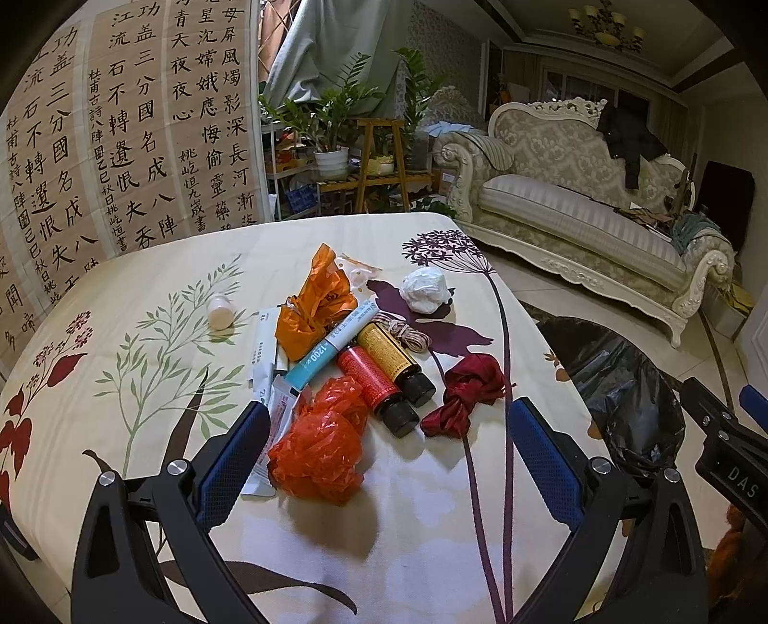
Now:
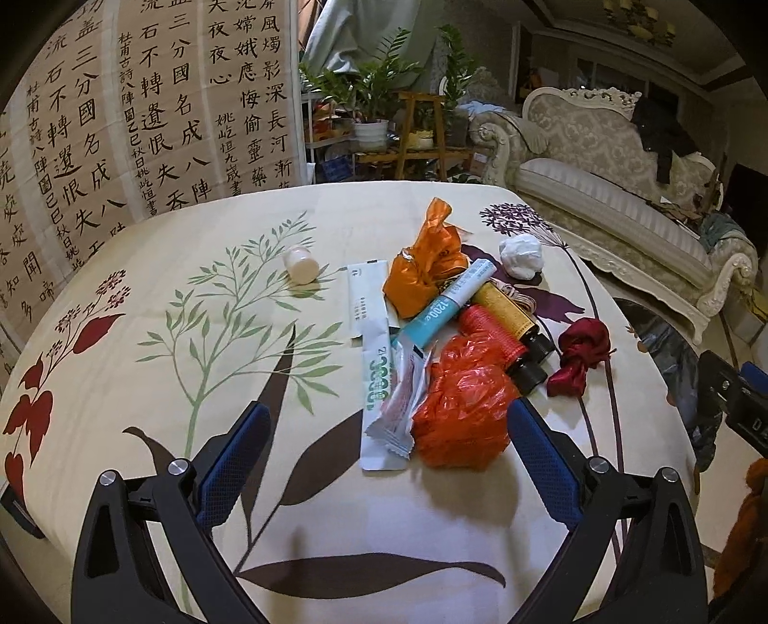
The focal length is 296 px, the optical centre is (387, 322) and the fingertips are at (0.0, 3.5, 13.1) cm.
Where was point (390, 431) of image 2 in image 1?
[257, 463]
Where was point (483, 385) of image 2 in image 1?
[317, 430]
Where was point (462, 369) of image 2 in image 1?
[317, 412]
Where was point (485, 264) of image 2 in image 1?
[367, 306]
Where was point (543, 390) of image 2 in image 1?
[419, 430]
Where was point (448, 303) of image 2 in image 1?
[326, 347]
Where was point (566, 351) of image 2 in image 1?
[448, 389]
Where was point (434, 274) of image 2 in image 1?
[324, 318]
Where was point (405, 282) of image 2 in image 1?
[288, 329]
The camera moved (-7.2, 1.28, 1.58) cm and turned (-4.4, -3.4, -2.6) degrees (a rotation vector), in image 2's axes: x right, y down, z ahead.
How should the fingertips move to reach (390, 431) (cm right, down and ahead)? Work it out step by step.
Same point in image 1: (257, 463)
Lens distortion: too large to triangulate
Depth by eye ≈ 14.0 cm
Right of the camera ≈ 0.1 cm
Down from the camera ≈ 5.4 cm
Offset = (right, down, depth) - fingertips = (0.1, 5.4, 14.0) - (0.0, 3.5, 13.1) = (0.1, 1.9, 0.9) cm
If I closed now, would that point be between the fingertips? no
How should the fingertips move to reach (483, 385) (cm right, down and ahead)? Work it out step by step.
Same point in image 1: (317, 430)
Lens distortion: small
Corrected for the turn = (317, 430) rotated by (4.4, 3.4, 2.6) degrees = (333, 401)
Disparity in x = 333 - 483 = -150 px
Pixels from centre = 333 - 387 = -54 px
Depth = (focal length * move right - pixels from centre * move ahead) / disparity = (296 * (-7.2) - (-54) * 1.58) / (-150) = (-2131.2 - (-85.32)) / (-150) = -2045.88 / (-150) = 13.6 cm
Right of the camera ≈ 4.6 cm
Down from the camera ≈ 3.1 cm
Offset = (right, down, depth) - fingertips = (4.6, 3.1, 13.6) - (0.0, 3.5, 13.1) = (4.6, -0.4, 0.5) cm
If I closed now, would that point be between the fingertips? maybe
